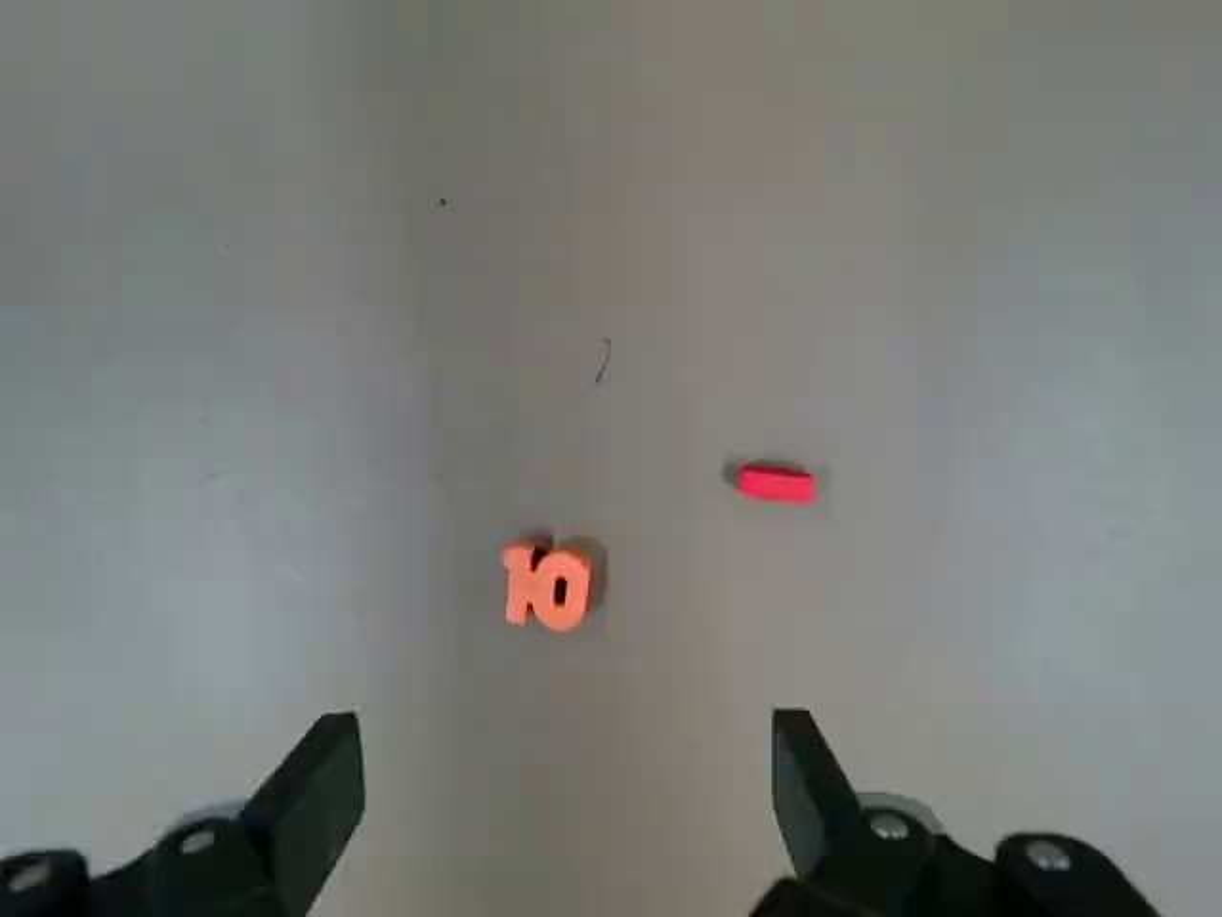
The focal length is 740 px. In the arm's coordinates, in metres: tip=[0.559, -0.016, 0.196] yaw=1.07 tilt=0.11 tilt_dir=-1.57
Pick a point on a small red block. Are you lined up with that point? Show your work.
Small red block: at (783, 486)
Going straight down, the gripper lands at: (637, 509)
Offset right in the picture ≈ 0.065 m
Offset up in the picture ≈ 0.014 m
Picture right, in the arm's axes = (cos(yaw), sin(yaw)) = (cos(1.07), sin(1.07)) = (0.480, 0.877)
Picture up, in the arm's axes = (-sin(yaw), cos(yaw)) = (-0.877, 0.480)
Move = offset right × picture right + offset up × picture up = 0.065 × (0.480, 0.877) + 0.014 × (-0.877, 0.480) = (0.019, 0.064) m
New position = tip + move = (0.559, -0.016) + (0.019, 0.064) = (0.578, 0.048) m
Distance to move = √(0.019² + 0.064²) = 0.067 m
Lined up (within 0.02 m)? 0.067 ≥ 0.02, so no
